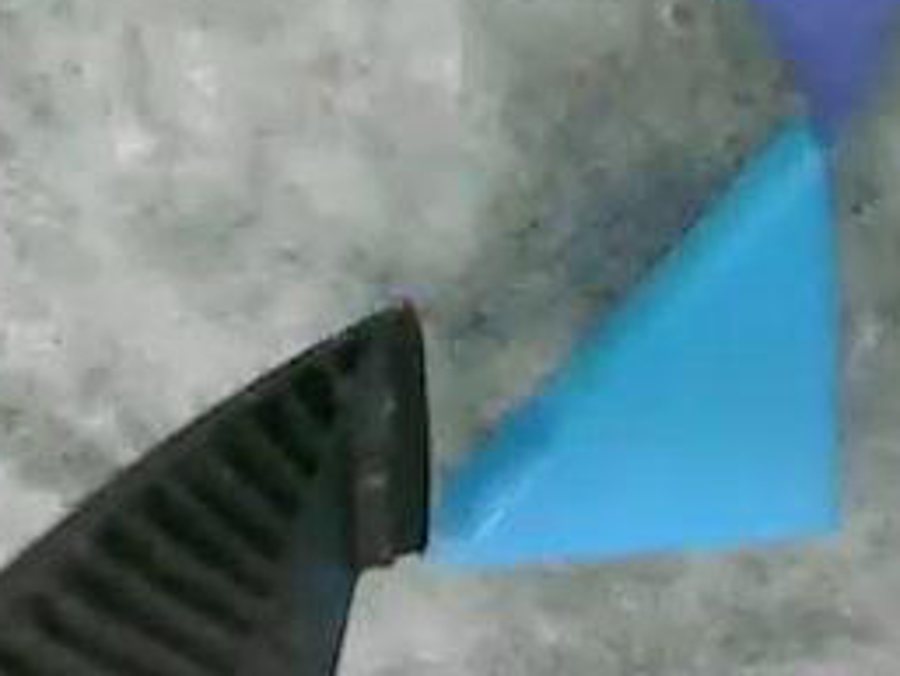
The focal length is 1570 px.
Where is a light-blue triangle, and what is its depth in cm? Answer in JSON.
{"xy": [709, 415], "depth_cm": 12.4}
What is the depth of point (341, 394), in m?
0.12
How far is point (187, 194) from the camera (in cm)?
12.2
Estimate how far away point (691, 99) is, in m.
0.12
